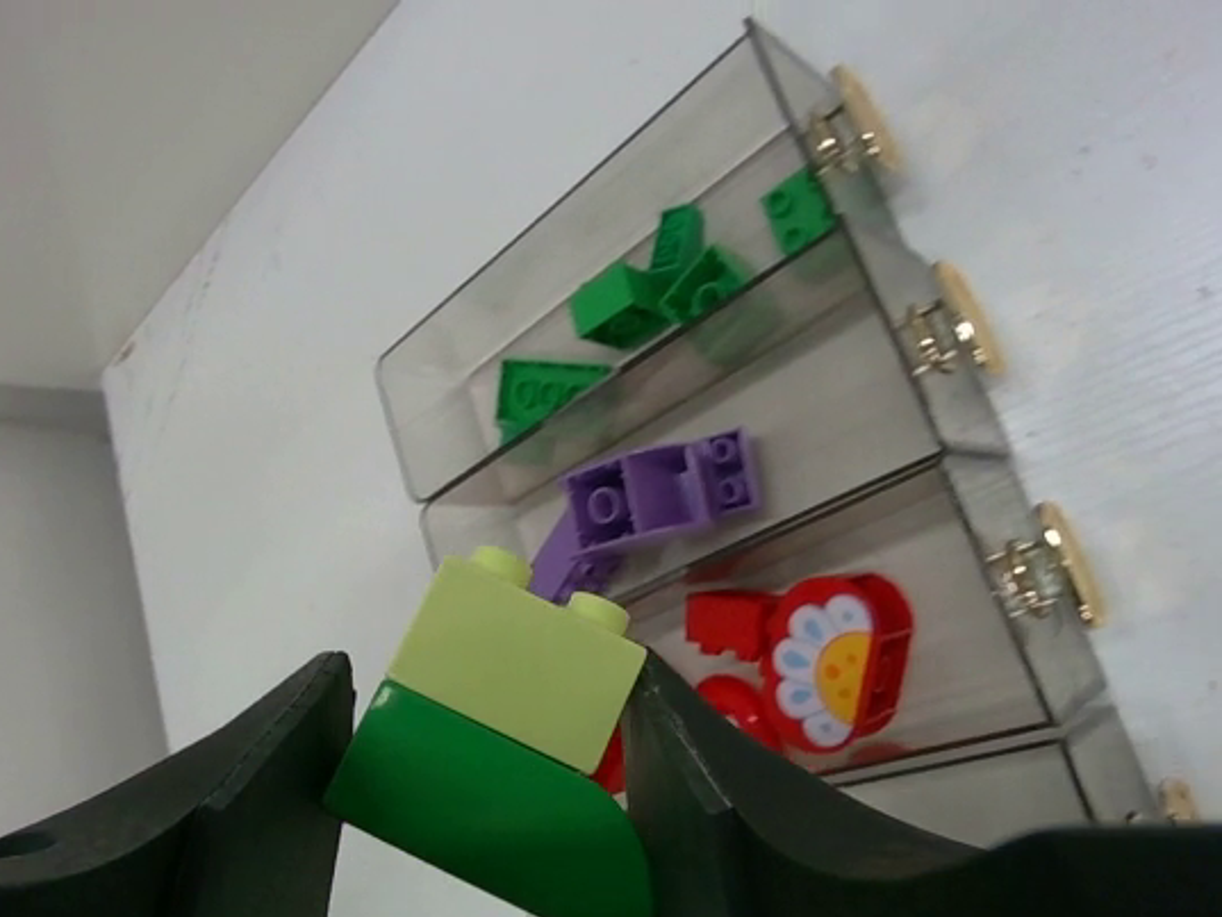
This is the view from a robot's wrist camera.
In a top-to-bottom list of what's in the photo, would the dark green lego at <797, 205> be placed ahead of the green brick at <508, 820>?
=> Yes.
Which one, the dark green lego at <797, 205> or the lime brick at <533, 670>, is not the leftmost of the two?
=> The dark green lego.
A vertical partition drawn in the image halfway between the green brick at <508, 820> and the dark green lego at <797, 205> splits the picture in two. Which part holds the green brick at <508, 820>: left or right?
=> Left.
